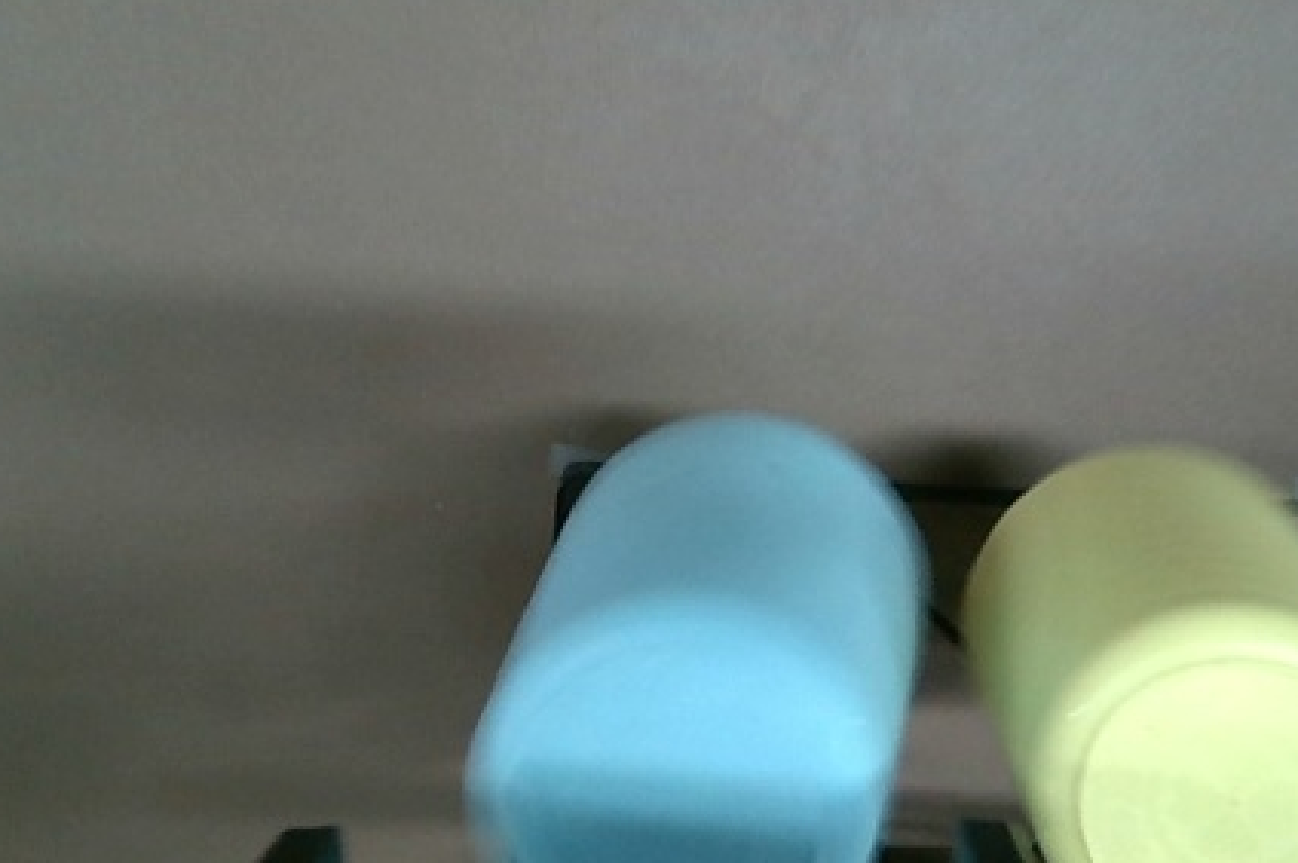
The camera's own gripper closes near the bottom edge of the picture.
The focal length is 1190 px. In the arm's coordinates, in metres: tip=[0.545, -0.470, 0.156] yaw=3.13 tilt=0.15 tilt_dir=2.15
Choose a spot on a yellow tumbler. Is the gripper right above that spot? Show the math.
Yellow tumbler: pixel (1204, 711)
Spot straight below the gripper: (654, 859)
Gap right in the image ~ 0.079 m
Gap up in the image ~ 0.017 m
Image right, in the arm's axes = (cos(yaw), sin(yaw)) = (cos(3.13), sin(3.13)) = (-1.000, 0.012)
Image up, in the arm's axes = (-sin(yaw), cos(yaw)) = (-0.012, -1.000)
Move = gap right * image right + gap up * image up = 0.079 * (-1.000, 0.012) + 0.017 * (-0.012, -1.000) = (-0.079, -0.016) m
New position = tip + move = (0.545, -0.470) + (-0.079, -0.016) = (0.466, -0.486) m
Distance to move = sqrt((-0.079)**2 + (-0.016)**2) = 0.081 m
Lined up (within 0.02 m)? 0.081 >= 0.02, so no
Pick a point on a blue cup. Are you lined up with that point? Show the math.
Blue cup: pixel (702, 690)
Spot straight below the gripper: (654, 859)
Gap right in the image ~ 0.008 m
Gap up in the image ~ 0.025 m
Image right, in the arm's axes = (cos(yaw), sin(yaw)) = (cos(3.13), sin(3.13)) = (-1.000, 0.012)
Image up, in the arm's axes = (-sin(yaw), cos(yaw)) = (-0.012, -1.000)
Move = gap right * image right + gap up * image up = 0.008 * (-1.000, 0.012) + 0.025 * (-0.012, -1.000) = (-0.008, -0.025) m
New position = tip + move = (0.545, -0.470) + (-0.008, -0.025) = (0.537, -0.495) m
Distance to move = sqrt((-0.008)**2 + (-0.025)**2) = 0.026 m
Lined up (within 0.02 m)? 0.026 >= 0.02, so no
